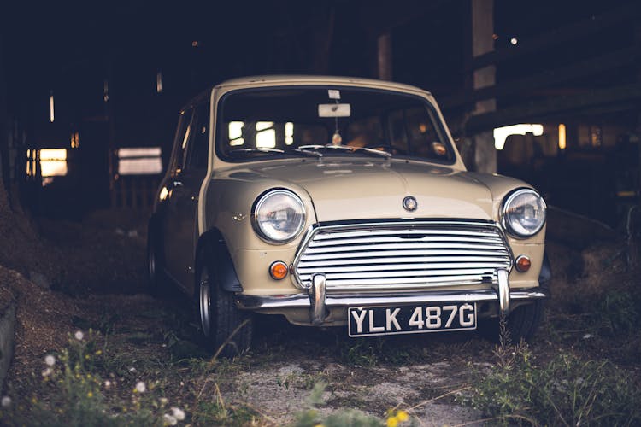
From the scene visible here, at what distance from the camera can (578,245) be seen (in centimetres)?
608

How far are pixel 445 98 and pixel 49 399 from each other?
5.26 metres

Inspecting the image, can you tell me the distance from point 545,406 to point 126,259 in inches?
218

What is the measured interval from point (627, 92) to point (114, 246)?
5637 millimetres

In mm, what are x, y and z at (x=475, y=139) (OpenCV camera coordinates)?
(1352, -644, 6945)

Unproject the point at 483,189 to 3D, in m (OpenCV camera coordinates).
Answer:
(0.81, -0.12, 3.97)

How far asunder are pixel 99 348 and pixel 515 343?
2177 millimetres

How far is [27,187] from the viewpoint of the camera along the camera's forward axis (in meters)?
8.88

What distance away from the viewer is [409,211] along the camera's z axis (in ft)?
12.2

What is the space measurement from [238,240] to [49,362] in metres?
1.40

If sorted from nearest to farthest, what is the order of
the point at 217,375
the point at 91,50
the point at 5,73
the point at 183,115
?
the point at 217,375, the point at 183,115, the point at 5,73, the point at 91,50

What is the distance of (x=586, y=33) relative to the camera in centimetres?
565

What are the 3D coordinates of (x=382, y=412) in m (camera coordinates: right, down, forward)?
(0.25, 0.80, 3.21)

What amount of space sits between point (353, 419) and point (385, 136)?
10.2 ft

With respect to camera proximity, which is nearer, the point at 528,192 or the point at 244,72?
the point at 528,192

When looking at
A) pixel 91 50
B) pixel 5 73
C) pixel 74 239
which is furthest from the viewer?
pixel 91 50

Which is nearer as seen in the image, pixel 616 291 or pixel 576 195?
pixel 616 291

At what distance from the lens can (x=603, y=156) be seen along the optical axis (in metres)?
10.0

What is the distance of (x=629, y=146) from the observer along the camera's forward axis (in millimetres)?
8469

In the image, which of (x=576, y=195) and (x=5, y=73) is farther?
(x=576, y=195)

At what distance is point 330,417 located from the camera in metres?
2.23

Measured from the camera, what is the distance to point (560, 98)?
5832 millimetres

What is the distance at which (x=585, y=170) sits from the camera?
9.38 meters
